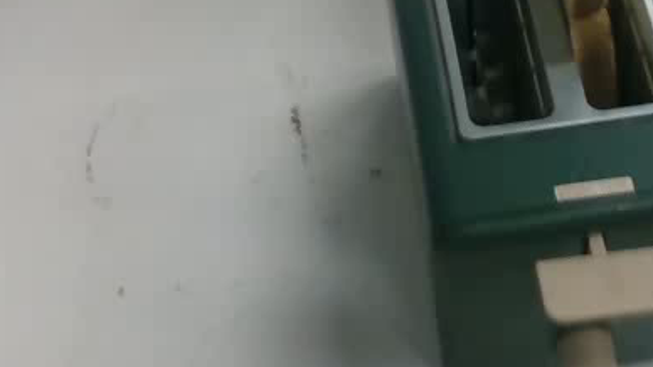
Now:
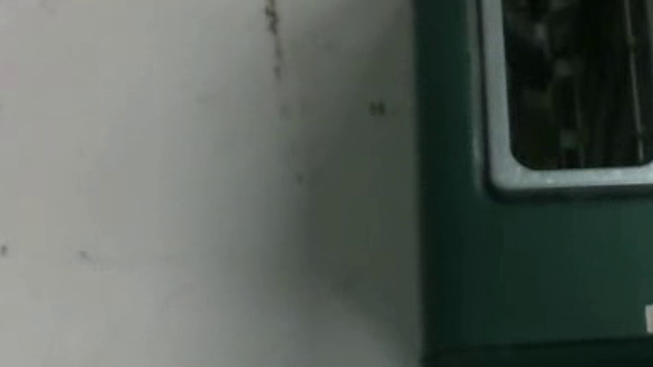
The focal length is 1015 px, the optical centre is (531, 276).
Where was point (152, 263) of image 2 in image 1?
[227, 287]
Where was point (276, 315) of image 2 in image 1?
[318, 312]
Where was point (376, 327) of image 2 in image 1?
[389, 312]
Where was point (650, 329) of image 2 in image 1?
[558, 198]
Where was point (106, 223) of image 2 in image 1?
[193, 264]
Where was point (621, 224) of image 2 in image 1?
[535, 149]
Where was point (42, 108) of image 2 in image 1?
[141, 196]
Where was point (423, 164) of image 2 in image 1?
[419, 131]
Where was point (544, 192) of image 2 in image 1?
[490, 137]
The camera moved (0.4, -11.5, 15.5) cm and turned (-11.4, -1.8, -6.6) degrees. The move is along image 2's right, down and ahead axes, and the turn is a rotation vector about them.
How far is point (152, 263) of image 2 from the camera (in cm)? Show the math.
Same point in image 1: (227, 287)
Lens distortion: small
Corrected for the turn = (227, 287) rotated by (11.4, 1.8, 6.6) degrees = (268, 50)
Disparity in y = 50 - 263 = -213 px
Pixels from centre = 50 - 276 = -226 px
Depth = (focal length · move down - pixels from centre · move ahead) / disparity = (1015 · (-11.5) - (-226) · 15.5) / (-213) = (-11672.5 - (-3503)) / (-213) = -8169.5 / (-213) = 38.4 cm
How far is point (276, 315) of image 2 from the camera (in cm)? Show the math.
Same point in image 1: (318, 312)
Lens distortion: small
Corrected for the turn = (318, 312) rotated by (11.4, 1.8, 6.6) degrees = (357, 86)
Disparity in y = 86 - 315 = -229 px
Pixels from centre = 86 - 276 = -190 px
Depth = (focal length · move down - pixels from centre · move ahead) / disparity = (1015 · (-11.5) - (-190) · 15.5) / (-229) = (-11672.5 - (-2945)) / (-229) = -8727.5 / (-229) = 38.1 cm
